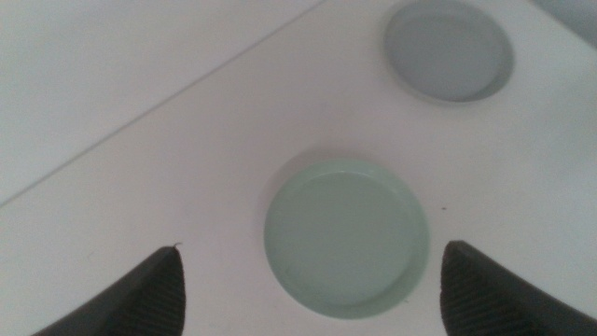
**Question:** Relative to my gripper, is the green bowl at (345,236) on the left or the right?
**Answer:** right

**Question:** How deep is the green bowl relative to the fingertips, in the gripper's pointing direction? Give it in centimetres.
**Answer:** 32.5

